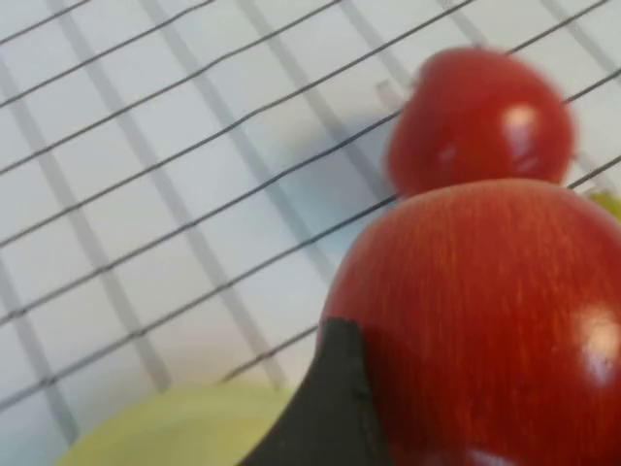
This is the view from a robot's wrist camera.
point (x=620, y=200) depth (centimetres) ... 29
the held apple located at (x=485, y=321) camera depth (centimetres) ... 9
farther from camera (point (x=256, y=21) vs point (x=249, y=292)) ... point (x=256, y=21)
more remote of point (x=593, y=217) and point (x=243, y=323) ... point (x=243, y=323)
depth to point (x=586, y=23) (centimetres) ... 32
